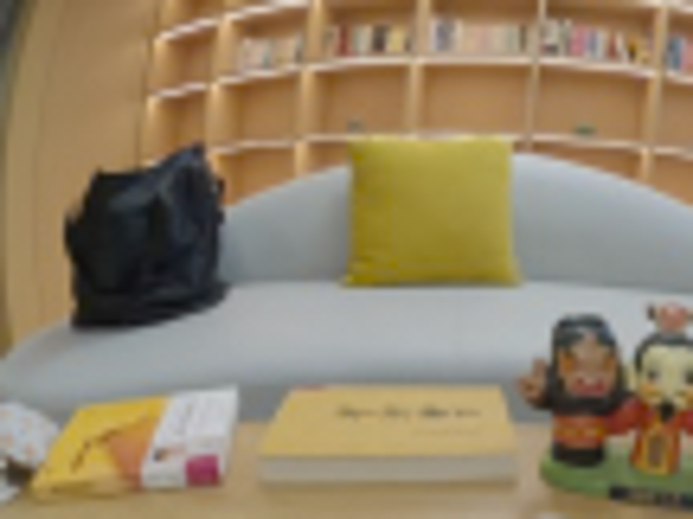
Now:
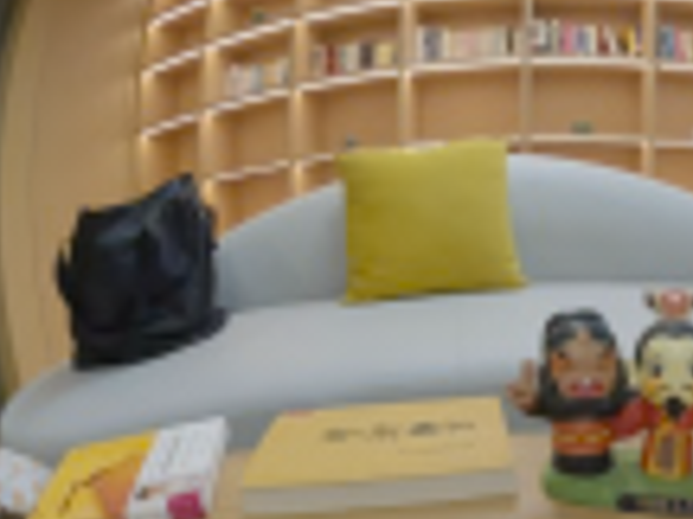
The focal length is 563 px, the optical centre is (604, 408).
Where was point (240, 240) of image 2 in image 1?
[245, 214]
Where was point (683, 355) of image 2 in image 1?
[677, 364]
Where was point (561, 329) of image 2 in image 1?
[569, 332]
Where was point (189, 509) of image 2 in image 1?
[207, 472]
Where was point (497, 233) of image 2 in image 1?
[497, 230]
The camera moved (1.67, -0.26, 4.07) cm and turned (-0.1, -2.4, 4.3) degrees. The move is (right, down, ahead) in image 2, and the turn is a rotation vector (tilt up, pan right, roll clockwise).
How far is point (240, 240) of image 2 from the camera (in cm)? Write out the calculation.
Same point in image 1: (245, 214)
Lens distortion: too large to triangulate
Depth by eye ≈ 110.5 cm
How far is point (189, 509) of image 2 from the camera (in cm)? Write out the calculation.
Same point in image 1: (207, 472)
Lens distortion: too large to triangulate
Depth by eye ≈ 32.1 cm
